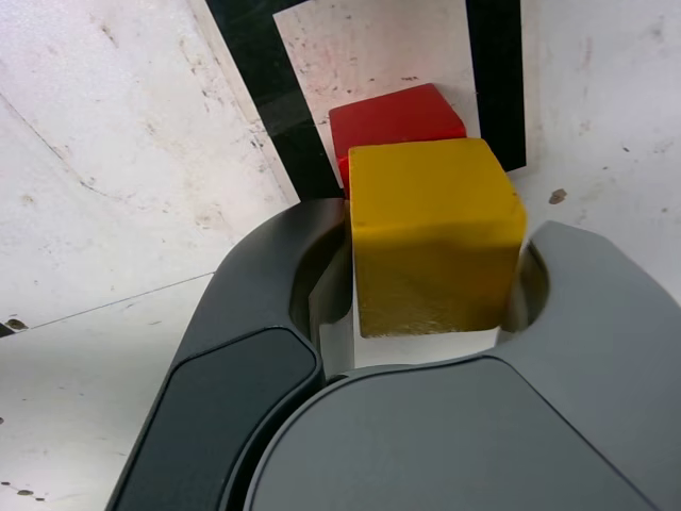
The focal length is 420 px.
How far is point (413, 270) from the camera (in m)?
0.097
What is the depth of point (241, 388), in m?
0.067
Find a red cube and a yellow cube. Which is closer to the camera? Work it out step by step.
Red cube: pixel (393, 118), depth: about 13.9 cm
Yellow cube: pixel (426, 202), depth: about 9.4 cm
Depths: 9.4 < 13.9
Closer to the camera: yellow cube
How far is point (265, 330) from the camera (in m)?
0.075
